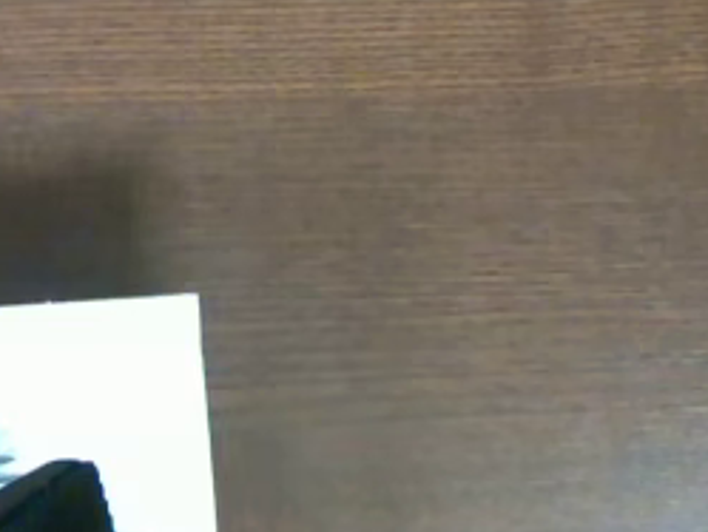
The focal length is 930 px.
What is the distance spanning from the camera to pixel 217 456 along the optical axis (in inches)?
12.06

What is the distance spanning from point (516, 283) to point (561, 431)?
0.049m

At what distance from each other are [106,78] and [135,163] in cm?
2.8

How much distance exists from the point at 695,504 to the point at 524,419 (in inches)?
2.44

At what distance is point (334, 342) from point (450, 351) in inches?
1.44

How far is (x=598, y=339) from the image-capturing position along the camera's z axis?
0.292 metres

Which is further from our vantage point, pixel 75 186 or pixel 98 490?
pixel 75 186

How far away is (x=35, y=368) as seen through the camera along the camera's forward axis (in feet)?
0.853

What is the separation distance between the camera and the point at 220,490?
30.7cm

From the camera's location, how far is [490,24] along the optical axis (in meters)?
0.292

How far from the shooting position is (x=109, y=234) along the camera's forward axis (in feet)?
1.007

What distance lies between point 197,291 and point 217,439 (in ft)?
0.151

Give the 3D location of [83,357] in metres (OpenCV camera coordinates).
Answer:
(-0.067, 0.022, 0.258)

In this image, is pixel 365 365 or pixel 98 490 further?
pixel 365 365

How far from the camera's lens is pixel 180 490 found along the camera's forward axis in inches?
10.06

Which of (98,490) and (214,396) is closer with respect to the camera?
(98,490)

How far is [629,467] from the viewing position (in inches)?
11.52

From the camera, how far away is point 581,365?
0.961ft

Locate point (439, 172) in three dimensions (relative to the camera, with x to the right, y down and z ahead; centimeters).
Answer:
(2.8, -3.0, 29.6)

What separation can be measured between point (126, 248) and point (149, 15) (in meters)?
0.074

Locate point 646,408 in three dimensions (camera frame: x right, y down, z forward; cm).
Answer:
(9.4, 4.6, 29.1)
